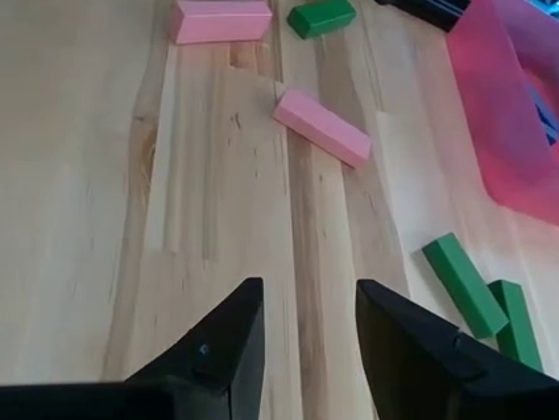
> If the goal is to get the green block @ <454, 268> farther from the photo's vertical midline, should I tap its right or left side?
left
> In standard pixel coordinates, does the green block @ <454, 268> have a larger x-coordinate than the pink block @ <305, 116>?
yes
